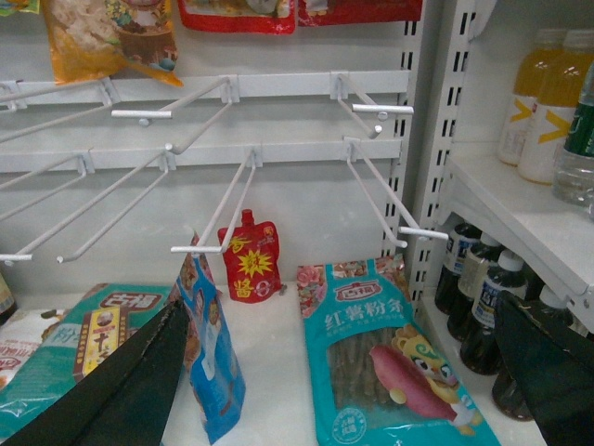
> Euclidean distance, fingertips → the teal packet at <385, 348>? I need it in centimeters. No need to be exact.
approx. 44 centimeters
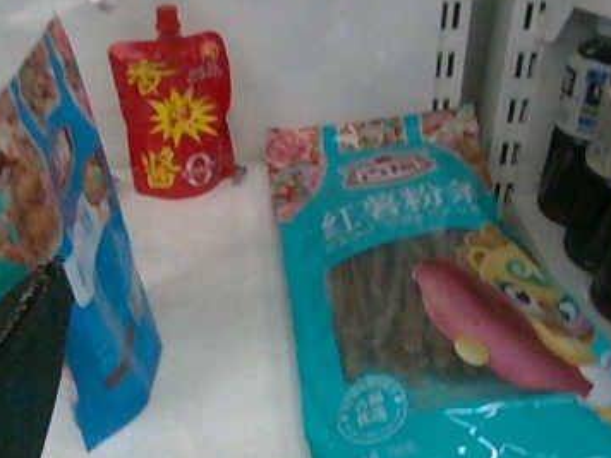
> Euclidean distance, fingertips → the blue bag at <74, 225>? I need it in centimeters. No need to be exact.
approx. 29 centimeters
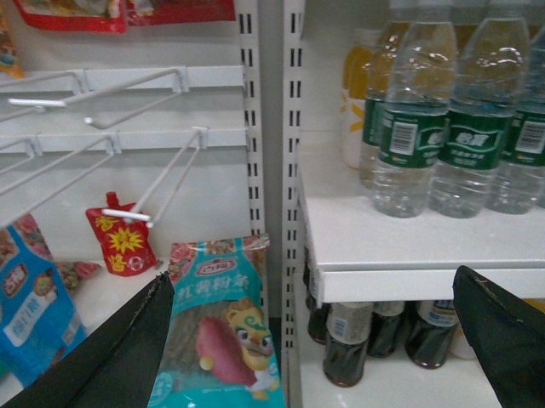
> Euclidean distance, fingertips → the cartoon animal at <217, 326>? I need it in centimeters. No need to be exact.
approx. 43 centimeters
